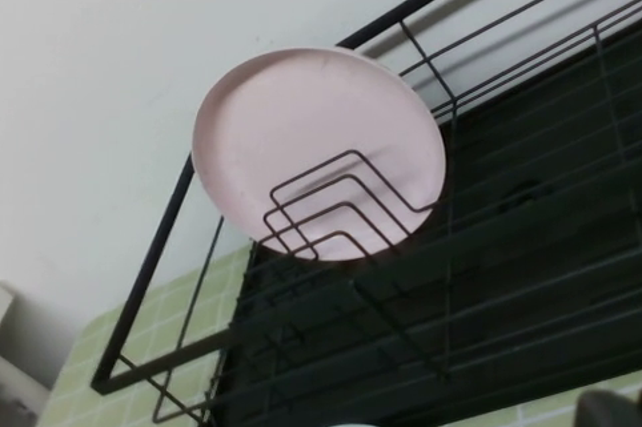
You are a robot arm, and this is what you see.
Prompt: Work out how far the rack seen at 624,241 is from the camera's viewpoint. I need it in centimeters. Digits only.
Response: 49.8

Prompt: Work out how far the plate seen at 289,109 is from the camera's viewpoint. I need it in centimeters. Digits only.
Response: 58.9

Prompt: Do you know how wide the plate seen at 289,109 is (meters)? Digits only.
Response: 0.192

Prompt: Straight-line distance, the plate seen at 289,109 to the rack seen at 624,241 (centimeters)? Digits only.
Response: 24.5

